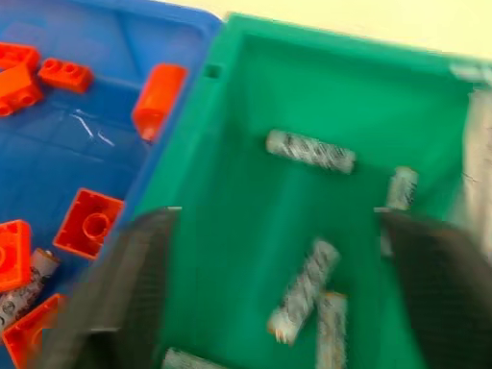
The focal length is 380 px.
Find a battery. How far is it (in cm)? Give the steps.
Location: (14, 295)
Endpoints: (9, 291), (30, 306)
Size in pixels = √((30 − 9)² + (306 − 291)²) = 26 px
Real size ≈ 1.3 cm
Depth = focal length × real size ÷ size in pixels = 380 × 1.3 ÷ 26 = 19.0 cm
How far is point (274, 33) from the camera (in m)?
0.167
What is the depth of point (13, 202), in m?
0.223
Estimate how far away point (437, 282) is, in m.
0.072
